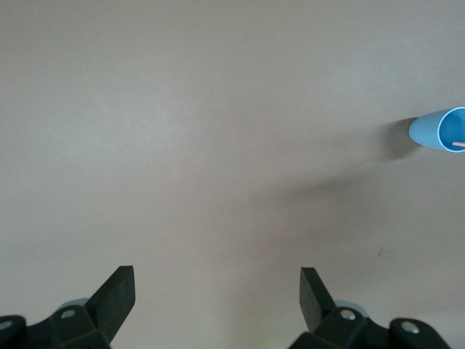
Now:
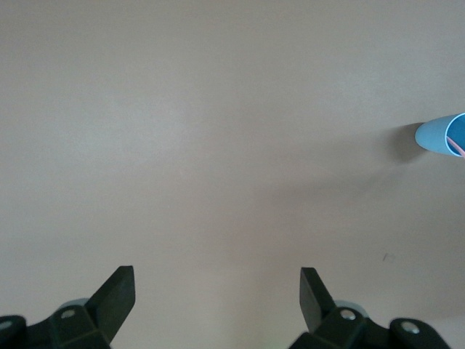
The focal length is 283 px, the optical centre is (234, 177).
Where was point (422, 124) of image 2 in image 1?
[416, 119]
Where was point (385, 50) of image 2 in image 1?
[377, 45]
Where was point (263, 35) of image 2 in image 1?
[254, 33]
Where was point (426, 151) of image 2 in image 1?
[420, 146]
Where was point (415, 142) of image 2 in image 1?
[409, 138]
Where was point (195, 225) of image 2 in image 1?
[190, 225]
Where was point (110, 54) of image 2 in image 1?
[101, 56]
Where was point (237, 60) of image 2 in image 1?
[228, 59]
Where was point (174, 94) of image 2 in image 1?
[166, 95]
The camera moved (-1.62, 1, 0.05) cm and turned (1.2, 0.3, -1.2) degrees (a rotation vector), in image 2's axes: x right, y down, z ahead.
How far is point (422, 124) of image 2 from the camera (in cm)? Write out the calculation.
In image 1: (416, 119)
Lens distortion: small
With the camera's turn undone = (416, 119) rotated by (-1.2, -0.3, 1.2) degrees = (414, 129)
Shift in x = 414 − 422 = -8 px, too small to triangulate
Depth ≈ 58.5 cm
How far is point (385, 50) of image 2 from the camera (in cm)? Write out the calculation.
In image 1: (377, 45)
Lens distortion: small
With the camera's turn undone = (377, 45) rotated by (-1.2, -0.3, 1.2) degrees = (376, 55)
Shift in x = 376 − 385 = -9 px, too small to triangulate
Depth ≈ 57.0 cm
